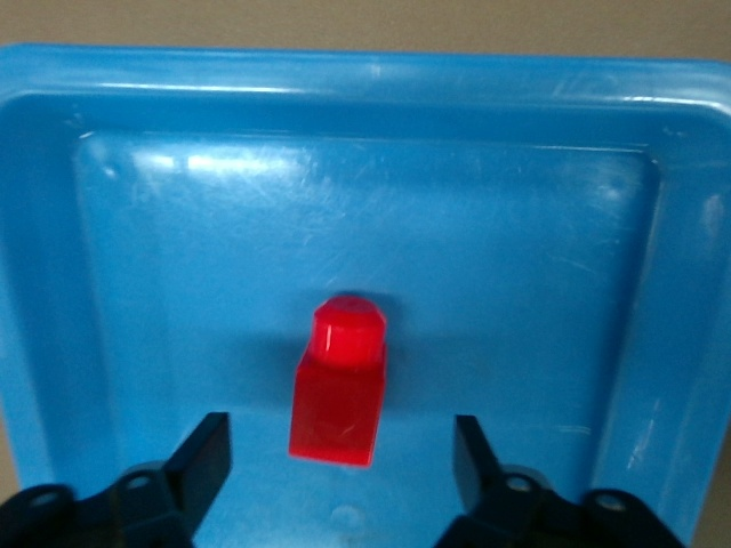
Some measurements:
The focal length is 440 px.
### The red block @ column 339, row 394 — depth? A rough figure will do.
about 15 cm

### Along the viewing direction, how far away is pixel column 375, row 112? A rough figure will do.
about 13 cm

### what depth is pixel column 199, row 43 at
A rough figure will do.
about 15 cm

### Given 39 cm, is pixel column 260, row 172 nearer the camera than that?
yes

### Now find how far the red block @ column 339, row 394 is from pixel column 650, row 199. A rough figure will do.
about 13 cm

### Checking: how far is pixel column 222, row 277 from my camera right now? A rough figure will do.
about 17 cm

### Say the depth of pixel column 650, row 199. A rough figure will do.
about 15 cm

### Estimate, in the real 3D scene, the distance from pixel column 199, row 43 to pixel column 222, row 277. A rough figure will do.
about 8 cm

